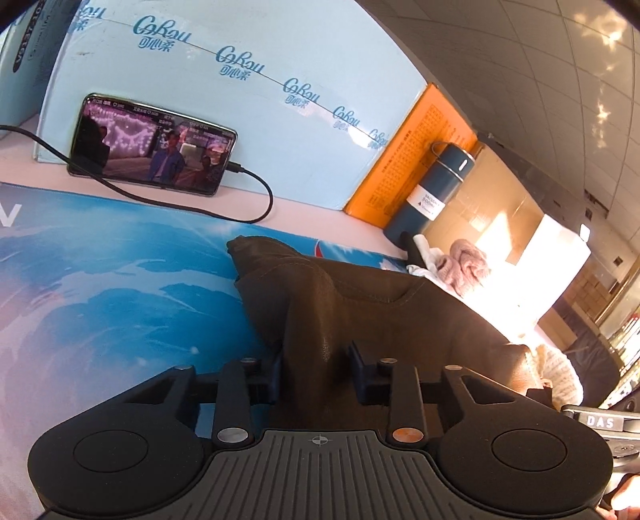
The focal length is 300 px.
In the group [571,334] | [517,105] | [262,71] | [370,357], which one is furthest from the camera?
[517,105]

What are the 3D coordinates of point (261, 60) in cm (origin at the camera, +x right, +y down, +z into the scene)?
(-5.9, -20.9, 23.3)

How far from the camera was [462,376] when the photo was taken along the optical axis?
0.286 feet

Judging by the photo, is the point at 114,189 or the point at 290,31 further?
the point at 290,31

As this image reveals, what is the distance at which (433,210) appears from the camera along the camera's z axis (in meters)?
0.50

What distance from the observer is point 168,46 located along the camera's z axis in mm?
171

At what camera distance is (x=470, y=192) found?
550 mm

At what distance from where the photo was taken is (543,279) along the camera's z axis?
1.748 feet

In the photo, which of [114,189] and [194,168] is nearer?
[114,189]

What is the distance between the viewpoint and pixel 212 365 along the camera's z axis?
0.14 metres

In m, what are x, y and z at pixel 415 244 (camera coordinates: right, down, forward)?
(0.152, -0.050, 0.468)

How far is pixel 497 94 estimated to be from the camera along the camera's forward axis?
9.676ft

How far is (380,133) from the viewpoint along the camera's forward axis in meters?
0.41

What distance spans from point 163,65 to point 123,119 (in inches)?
2.25

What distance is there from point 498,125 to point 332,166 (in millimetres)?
5115

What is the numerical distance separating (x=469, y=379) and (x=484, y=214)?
615 mm

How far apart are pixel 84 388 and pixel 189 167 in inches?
8.80

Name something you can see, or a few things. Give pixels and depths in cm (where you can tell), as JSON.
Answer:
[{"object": "orange box", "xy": [408, 176], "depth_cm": 51.5}, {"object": "dark brown garment", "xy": [360, 316]}, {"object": "printed desk mat", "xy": [100, 288], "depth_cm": 13.0}, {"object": "blue flask", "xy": [432, 192], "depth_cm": 48.5}, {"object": "phone", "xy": [152, 146], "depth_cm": 21.8}, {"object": "light blue box", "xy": [240, 100], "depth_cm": 25.4}]
